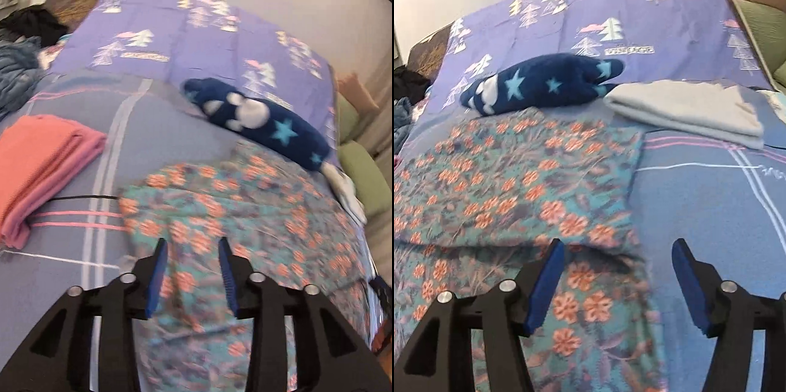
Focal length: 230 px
> Measure the straight-line distance from the bed located at (746, 216) to point (752, 25). Tell me briefly.
Just about 105.6 centimeters.
> what is distance between the flowered cloth located at (500, 190) and the starred cushion located at (543, 84)
Tell me briefly.
It comes to 20.6 centimeters.
> Please tell me the depth of the starred cushion located at (543, 84) as seen from the camera. Tell me briefly.
Somewhere near 32.7 centimeters.
> Compute the depth of the folded towel located at (687, 113) in camera coordinates. Tell me briefly.
I'd say 25.5 centimeters.
> Quick one: the flowered cloth located at (500, 190) or the bed located at (746, 216), which is farther out from the camera? Tell me briefly.
It would be the flowered cloth.
> I'd like the distance from the camera to point (466, 82). Tell me briefly.
Maybe 78.4 centimeters.
